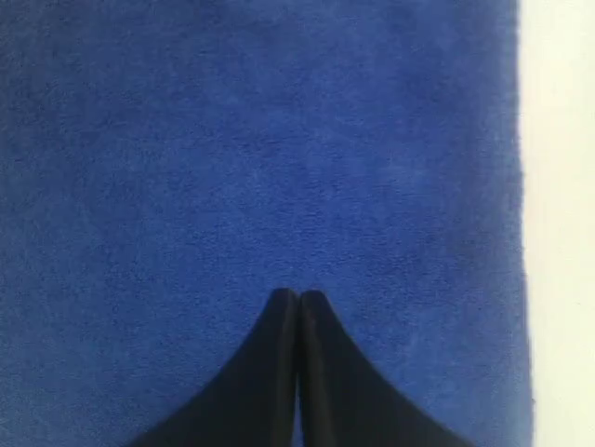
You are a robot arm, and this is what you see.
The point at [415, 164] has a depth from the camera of 15 cm.
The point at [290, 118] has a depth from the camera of 15 cm.
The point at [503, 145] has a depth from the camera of 15 cm.
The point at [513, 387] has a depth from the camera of 16 cm.
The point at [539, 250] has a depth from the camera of 15 cm.
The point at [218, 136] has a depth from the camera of 16 cm.
